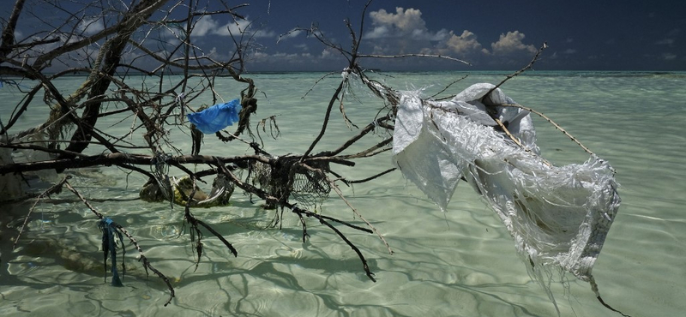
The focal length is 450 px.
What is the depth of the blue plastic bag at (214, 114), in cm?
237.1
